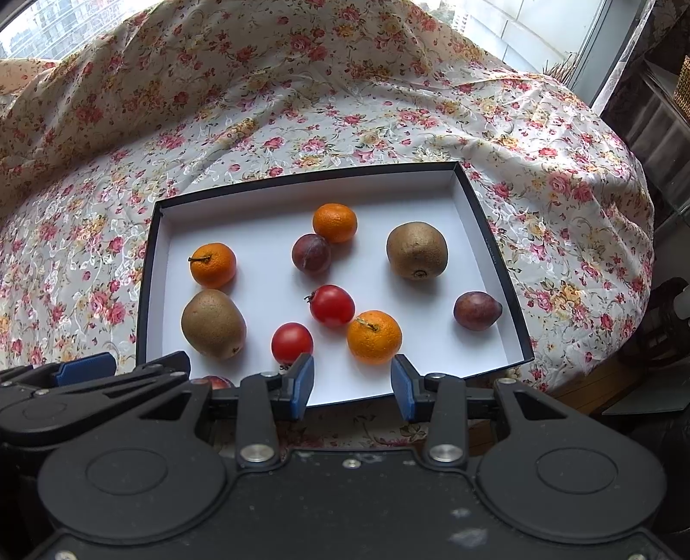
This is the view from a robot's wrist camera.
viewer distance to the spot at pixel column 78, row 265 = 29.6 centimeters
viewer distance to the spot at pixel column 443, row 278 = 30.2 centimeters
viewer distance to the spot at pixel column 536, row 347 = 27.9 centimeters
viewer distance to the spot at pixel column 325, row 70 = 40.2 centimeters
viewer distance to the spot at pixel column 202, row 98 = 39.2 centimeters
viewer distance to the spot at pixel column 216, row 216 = 32.2 centimeters
